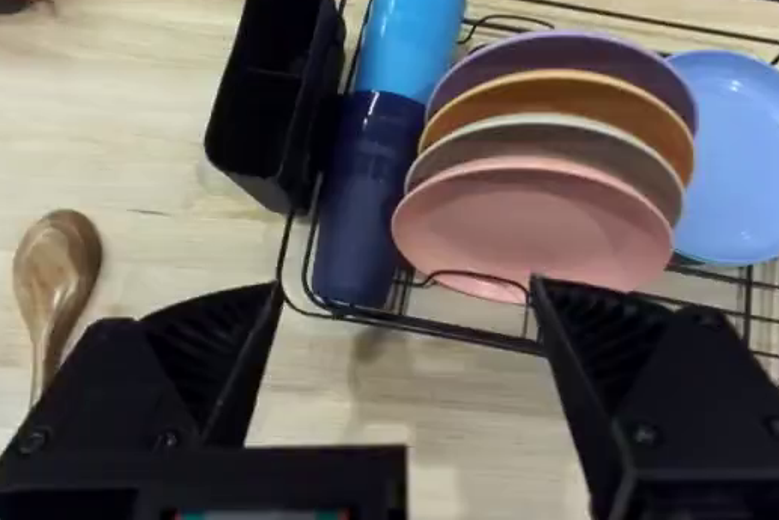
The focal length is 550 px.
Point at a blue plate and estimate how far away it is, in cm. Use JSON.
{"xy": [764, 174], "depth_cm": 44.5}
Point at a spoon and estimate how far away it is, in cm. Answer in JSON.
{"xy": [58, 250], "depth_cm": 43.8}
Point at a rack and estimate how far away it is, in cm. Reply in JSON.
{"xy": [764, 279], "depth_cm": 44.9}
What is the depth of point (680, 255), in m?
0.453
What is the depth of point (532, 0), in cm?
49.9
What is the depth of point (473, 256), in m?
0.402
